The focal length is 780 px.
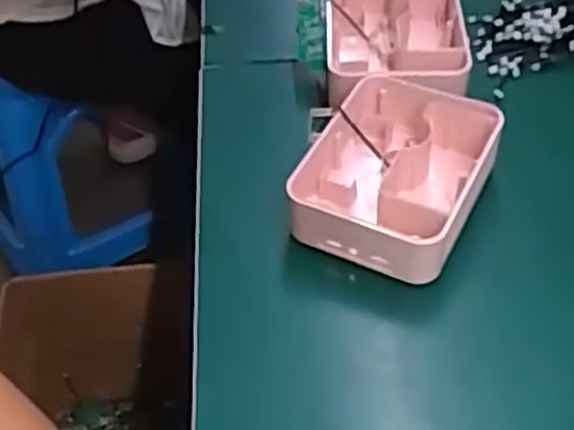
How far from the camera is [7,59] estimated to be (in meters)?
1.025

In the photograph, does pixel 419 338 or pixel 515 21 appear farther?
pixel 515 21

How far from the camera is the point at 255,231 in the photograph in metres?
0.516

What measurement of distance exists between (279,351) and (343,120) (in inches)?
6.02

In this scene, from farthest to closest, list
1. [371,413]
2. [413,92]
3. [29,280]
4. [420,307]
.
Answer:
[29,280], [413,92], [420,307], [371,413]

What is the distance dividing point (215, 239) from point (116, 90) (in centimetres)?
56.6

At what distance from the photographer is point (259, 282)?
503mm

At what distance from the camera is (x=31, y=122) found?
3.510 ft

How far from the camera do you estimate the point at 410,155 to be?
1.560 ft

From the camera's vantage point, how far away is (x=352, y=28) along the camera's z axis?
1.973ft

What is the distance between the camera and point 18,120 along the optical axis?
1081mm

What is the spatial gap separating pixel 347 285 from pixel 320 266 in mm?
22

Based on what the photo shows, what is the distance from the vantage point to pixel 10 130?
1089 mm

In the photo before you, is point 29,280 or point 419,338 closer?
point 419,338

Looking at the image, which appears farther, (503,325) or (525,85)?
(525,85)

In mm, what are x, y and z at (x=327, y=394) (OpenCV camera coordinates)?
(22, 99, 431)

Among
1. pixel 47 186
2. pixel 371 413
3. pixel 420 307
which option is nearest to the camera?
pixel 371 413

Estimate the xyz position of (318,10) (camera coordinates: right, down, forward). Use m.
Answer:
(0.023, -0.152, 0.580)

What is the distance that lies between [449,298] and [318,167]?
0.116 metres

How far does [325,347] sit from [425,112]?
0.162 m

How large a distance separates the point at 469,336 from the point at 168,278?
1.957 ft

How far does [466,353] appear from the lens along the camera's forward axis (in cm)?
43.0

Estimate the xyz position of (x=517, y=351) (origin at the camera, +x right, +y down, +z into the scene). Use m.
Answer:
(0.127, 0.075, 0.434)
